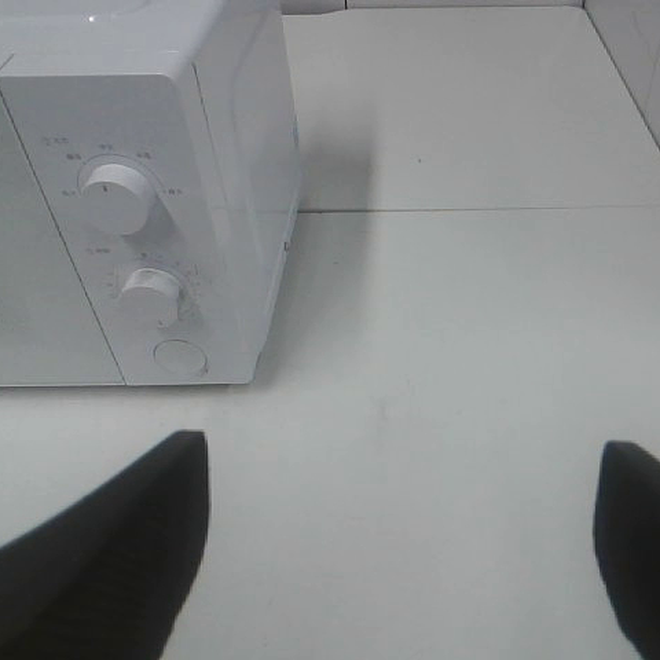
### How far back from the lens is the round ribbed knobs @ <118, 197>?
about 37.1 cm

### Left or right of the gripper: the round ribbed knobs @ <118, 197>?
left

